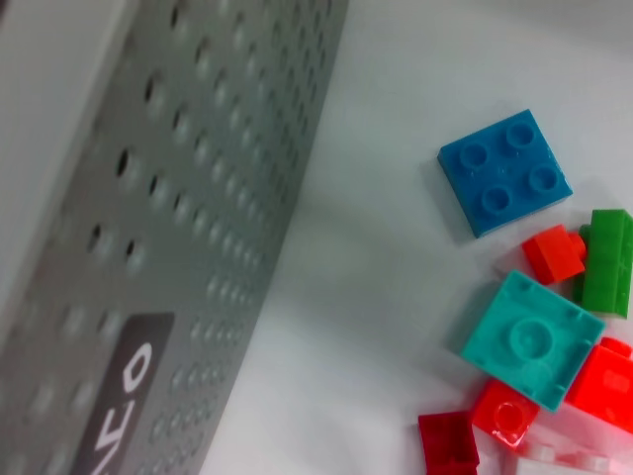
If the blue block at (504,170) were pushed to the black label at (124,400), would it move closer to the viewer or farther from the viewer?
closer

Given a 6 centimetres finger opening, is the blue block at (504,170) narrow enough?
yes

The teal block at (531,339) stays where it is. Does the green block at (606,262) need to move up or down in the image to get there?
down

State whether the green block at (606,262) lies to the right or left of the black label at (124,400) as seen in the image.
right

Tell me which way the storage bin at (178,197) should move sideways to be centred in the frame.
right

Which horizontal direction in the frame leads the blue block at (504,170) to the black label at (124,400)?
left

